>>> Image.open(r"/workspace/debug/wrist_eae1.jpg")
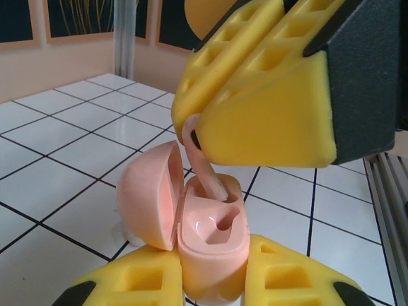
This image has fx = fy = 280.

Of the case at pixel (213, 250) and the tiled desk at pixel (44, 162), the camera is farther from the tiled desk.
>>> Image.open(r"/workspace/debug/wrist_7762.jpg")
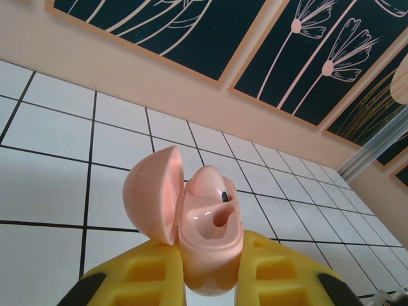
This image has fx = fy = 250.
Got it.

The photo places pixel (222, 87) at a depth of 54.7 cm.
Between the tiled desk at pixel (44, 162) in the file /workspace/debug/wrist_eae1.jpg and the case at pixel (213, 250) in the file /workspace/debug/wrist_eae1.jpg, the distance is 41.7 cm.
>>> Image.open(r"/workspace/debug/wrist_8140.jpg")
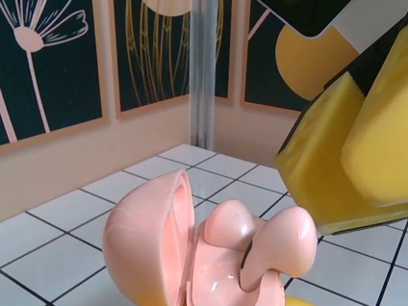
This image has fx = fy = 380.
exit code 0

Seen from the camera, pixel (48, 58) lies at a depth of 57.4 cm.
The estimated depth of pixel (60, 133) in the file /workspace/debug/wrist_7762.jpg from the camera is 34.8 cm.
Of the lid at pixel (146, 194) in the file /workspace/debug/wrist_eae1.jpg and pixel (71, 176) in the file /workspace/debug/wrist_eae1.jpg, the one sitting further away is pixel (71, 176) in the file /workspace/debug/wrist_eae1.jpg.
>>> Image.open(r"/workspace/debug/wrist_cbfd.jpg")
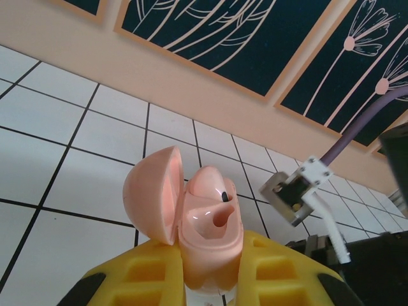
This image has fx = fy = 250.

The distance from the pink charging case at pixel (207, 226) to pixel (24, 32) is 49.7 cm.
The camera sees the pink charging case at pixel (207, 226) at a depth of 8.5 cm.
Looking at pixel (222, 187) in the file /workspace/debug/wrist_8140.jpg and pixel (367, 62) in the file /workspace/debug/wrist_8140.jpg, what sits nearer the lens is pixel (367, 62) in the file /workspace/debug/wrist_8140.jpg.
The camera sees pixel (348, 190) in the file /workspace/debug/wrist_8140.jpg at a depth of 10.9 cm.
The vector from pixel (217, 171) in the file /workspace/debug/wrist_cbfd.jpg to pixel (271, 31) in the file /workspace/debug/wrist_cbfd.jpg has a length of 44.5 cm.
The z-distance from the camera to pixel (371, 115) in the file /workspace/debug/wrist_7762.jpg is 74.6 cm.
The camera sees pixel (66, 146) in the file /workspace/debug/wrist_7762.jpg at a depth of 33.7 cm.
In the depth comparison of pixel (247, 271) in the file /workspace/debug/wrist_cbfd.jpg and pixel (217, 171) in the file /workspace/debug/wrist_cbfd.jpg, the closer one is pixel (247, 271) in the file /workspace/debug/wrist_cbfd.jpg.
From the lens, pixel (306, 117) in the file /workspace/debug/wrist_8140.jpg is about 13.7 cm away.
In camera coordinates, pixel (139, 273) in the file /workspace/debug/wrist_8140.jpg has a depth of 6.9 cm.
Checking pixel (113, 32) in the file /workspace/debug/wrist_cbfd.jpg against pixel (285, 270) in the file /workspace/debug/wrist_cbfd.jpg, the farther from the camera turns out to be pixel (113, 32) in the file /workspace/debug/wrist_cbfd.jpg.
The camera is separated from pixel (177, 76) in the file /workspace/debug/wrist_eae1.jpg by 79.1 cm.
